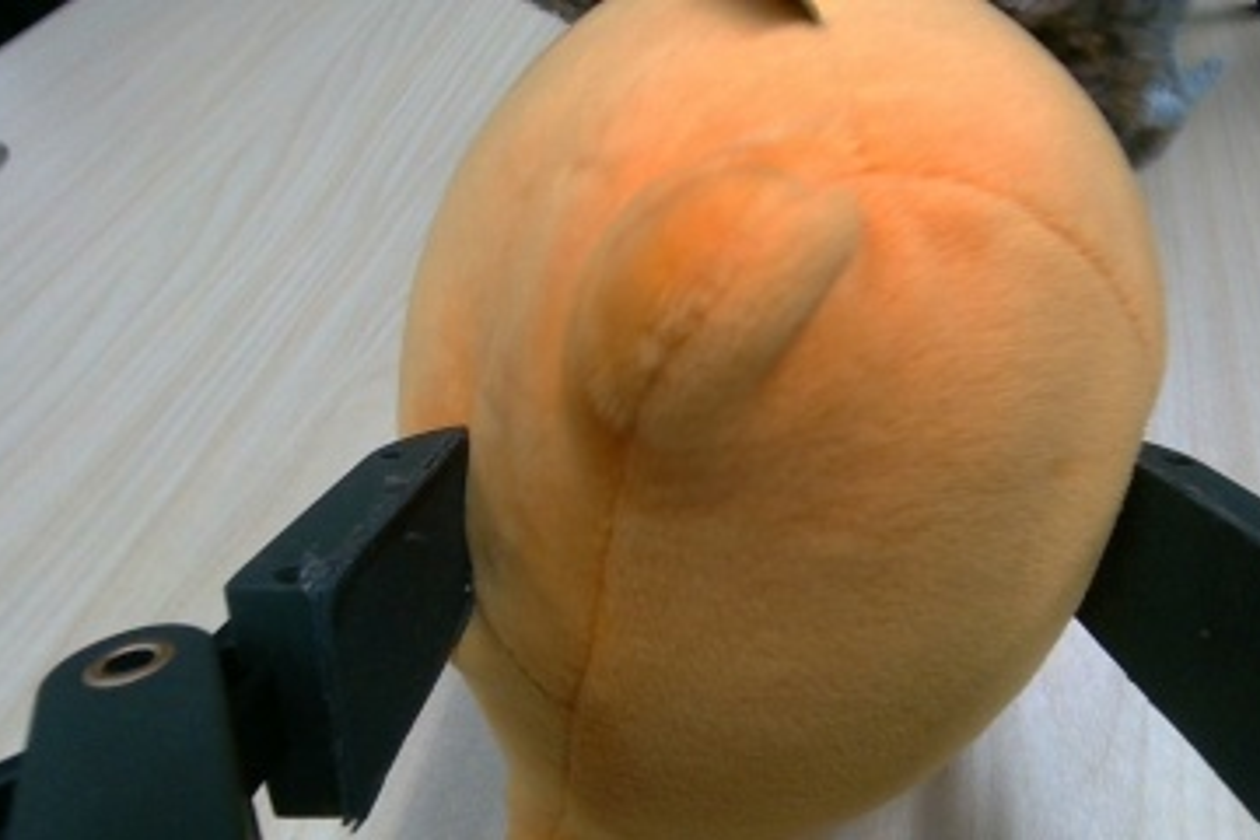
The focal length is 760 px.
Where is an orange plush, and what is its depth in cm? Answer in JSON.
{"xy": [782, 341], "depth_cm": 6.6}
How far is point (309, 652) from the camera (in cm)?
6.1
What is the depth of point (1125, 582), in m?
0.088
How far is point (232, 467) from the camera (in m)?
0.199
